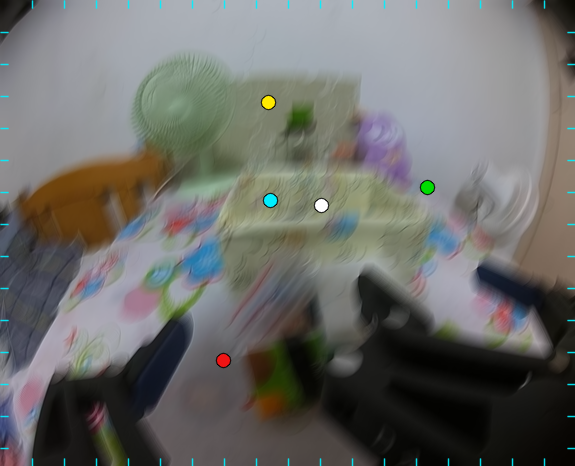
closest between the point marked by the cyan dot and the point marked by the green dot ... the point marked by the cyan dot
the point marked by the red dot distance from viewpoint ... 176 millimeters
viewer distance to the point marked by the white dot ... 331 millimeters
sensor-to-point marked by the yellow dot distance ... 581 millimeters
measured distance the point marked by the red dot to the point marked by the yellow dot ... 622 millimeters
